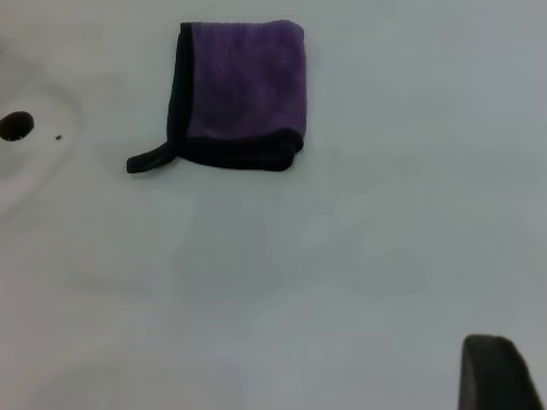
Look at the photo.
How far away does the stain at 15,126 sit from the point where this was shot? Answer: 22.9 inches.
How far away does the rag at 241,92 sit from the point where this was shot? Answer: 22.5 inches.
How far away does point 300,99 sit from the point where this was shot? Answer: 22.5 inches.
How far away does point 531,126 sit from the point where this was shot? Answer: 22.0 inches.
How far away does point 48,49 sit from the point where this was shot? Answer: 24.3 inches.
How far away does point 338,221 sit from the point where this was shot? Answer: 20.8 inches.
